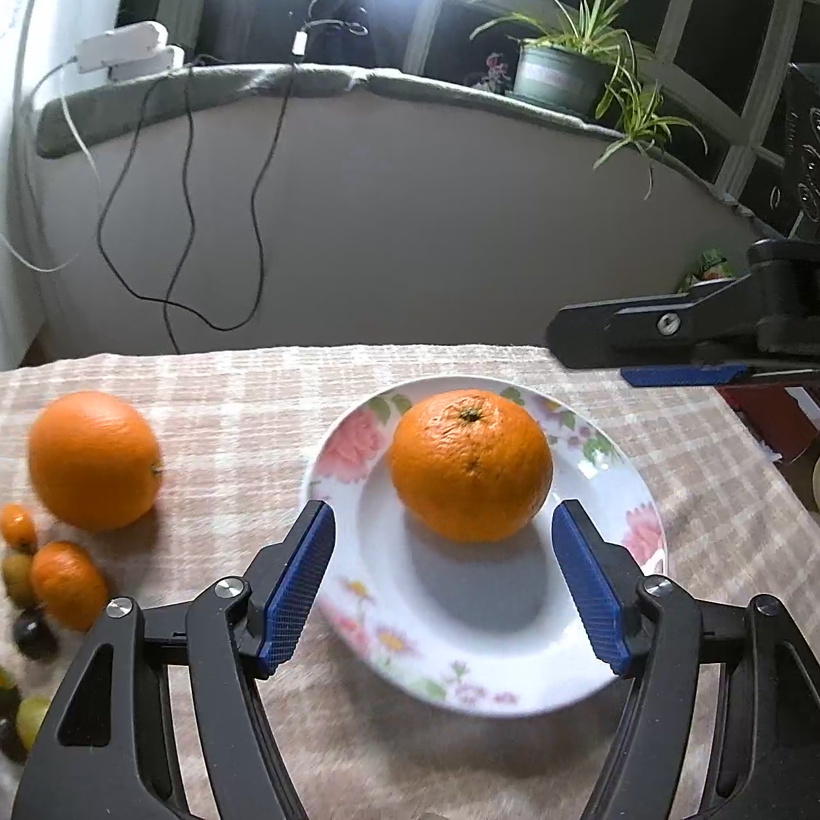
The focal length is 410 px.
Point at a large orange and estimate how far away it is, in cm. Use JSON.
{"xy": [471, 467], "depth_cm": 15.6}
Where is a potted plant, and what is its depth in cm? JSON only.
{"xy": [567, 68], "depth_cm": 42.7}
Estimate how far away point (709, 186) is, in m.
0.586
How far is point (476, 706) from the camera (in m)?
0.112
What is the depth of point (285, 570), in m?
0.083
